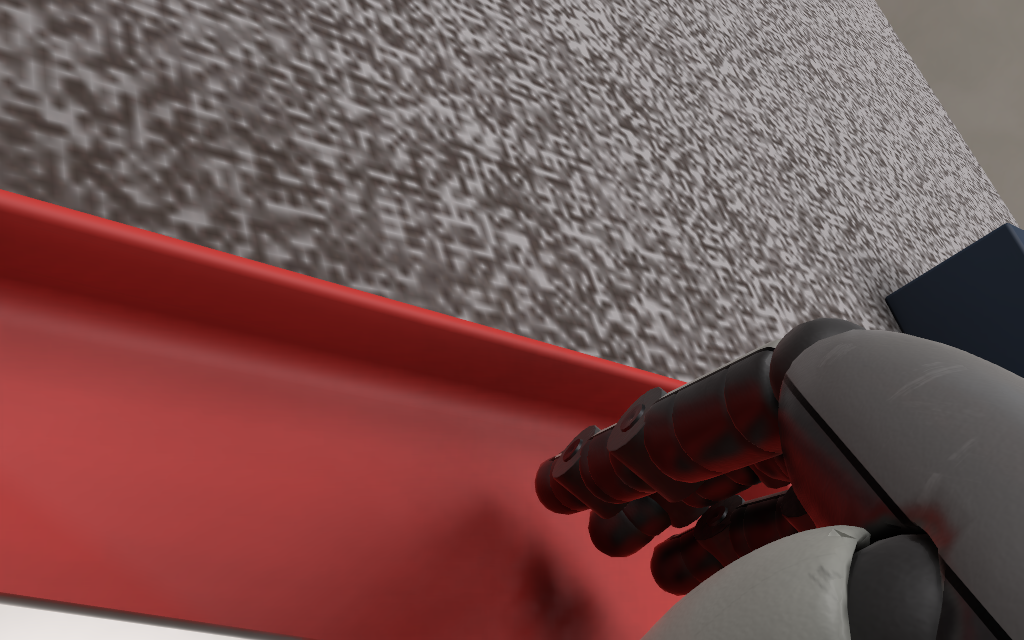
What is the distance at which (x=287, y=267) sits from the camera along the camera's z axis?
0.198 metres

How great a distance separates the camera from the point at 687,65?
42.0cm

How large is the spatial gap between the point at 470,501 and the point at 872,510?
11.9 cm

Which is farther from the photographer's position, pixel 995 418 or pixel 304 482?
pixel 304 482

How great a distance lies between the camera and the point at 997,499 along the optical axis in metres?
0.070

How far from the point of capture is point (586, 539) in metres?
0.207

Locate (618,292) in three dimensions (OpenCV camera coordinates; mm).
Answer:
(31, -8, 279)

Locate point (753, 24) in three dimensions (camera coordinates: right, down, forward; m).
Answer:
(0.133, -0.163, 0.522)

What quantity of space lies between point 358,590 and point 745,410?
0.077m

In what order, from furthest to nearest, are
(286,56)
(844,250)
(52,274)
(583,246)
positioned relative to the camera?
(844,250)
(583,246)
(286,56)
(52,274)

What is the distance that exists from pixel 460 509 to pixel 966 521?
128mm

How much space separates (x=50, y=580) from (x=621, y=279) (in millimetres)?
187

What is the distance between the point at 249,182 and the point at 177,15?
0.155 feet

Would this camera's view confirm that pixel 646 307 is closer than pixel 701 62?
Yes

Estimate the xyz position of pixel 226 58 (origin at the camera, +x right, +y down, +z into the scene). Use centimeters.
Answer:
(-6.7, -6.1, 22.1)

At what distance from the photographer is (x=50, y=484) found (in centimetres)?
13.9

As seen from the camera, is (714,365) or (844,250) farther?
(844,250)

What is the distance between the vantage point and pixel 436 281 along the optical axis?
0.746 ft

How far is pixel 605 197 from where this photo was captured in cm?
30.5

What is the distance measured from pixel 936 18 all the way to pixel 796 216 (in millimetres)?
3575

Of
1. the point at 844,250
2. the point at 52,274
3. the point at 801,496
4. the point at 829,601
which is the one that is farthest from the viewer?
the point at 844,250

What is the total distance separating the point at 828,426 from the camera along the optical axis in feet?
0.306

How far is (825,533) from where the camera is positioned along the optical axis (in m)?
0.079
